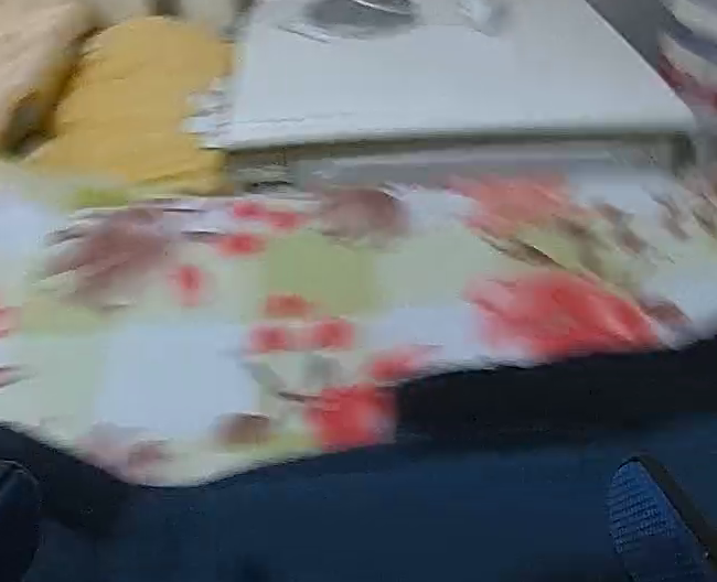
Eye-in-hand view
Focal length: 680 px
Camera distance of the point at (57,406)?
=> 25.9cm
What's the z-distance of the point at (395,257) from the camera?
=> 31.9cm
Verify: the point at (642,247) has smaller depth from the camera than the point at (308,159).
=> yep
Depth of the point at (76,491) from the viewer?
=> 17.8cm
